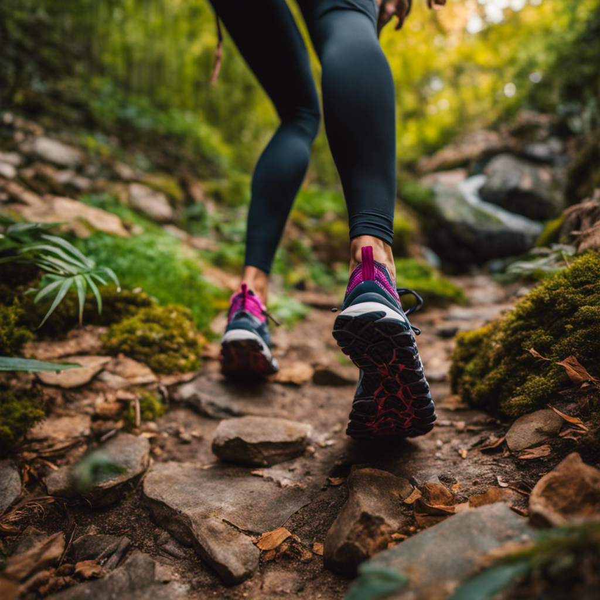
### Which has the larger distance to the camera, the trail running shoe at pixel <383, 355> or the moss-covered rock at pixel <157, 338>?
The moss-covered rock is more distant.

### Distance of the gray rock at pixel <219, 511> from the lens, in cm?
It's 56.0 centimetres away.

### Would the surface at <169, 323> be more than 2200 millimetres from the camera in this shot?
No.

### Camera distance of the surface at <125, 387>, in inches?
31.2 inches.

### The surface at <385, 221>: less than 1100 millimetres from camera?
Yes.

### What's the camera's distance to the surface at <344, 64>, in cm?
57.8 centimetres from the camera.

